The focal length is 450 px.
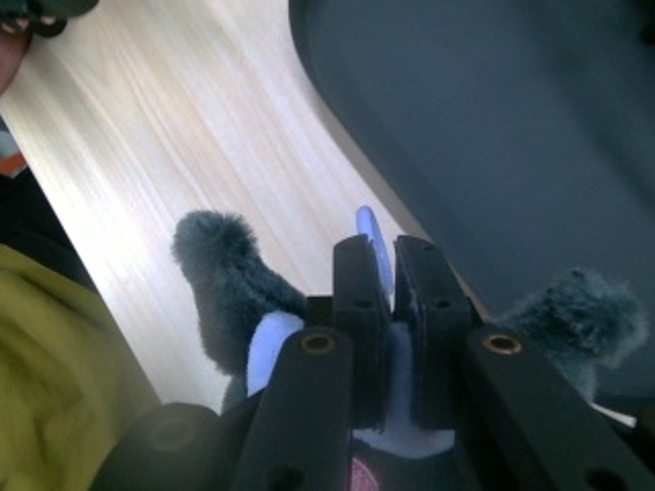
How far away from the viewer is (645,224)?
0.671 feet

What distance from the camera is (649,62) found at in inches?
8.08

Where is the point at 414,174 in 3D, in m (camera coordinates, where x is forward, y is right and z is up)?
(0.229, 0.045, 0.037)

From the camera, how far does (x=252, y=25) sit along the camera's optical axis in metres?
0.250

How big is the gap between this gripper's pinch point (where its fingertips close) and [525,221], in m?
0.136

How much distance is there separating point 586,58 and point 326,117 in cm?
13.2

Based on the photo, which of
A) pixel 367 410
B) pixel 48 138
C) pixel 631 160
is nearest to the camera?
pixel 367 410

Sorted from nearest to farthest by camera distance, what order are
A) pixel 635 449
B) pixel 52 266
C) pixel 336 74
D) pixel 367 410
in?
pixel 635 449 → pixel 367 410 → pixel 336 74 → pixel 52 266

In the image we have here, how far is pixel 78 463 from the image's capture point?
12.19 inches

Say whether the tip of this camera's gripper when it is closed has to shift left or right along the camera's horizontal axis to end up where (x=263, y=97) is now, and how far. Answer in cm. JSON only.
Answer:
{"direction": "left", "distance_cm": 4.8}

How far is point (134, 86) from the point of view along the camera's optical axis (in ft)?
0.866

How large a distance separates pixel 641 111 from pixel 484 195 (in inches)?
3.25

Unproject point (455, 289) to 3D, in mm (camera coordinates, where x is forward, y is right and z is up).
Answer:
(82, 24, -8)

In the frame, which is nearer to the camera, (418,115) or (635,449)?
(635,449)

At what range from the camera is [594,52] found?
211 mm

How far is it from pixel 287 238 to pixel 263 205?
23mm

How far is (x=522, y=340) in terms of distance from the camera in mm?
69

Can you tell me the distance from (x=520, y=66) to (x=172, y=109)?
0.625 feet

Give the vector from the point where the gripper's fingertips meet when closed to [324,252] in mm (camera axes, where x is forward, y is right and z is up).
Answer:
(127, -14, 3)

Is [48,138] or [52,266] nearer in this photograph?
[48,138]

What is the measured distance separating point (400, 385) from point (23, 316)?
345 millimetres

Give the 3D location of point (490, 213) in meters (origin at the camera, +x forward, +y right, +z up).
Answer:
(0.220, 0.082, 0.016)

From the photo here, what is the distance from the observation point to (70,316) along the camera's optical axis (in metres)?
0.332

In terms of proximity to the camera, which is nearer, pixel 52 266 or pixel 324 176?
pixel 324 176

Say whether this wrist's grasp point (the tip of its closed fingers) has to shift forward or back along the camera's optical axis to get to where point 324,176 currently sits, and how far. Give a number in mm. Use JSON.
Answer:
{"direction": "forward", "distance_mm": 128}

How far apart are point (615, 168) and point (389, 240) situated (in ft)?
0.373

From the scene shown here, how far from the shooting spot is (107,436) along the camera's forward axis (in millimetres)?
306
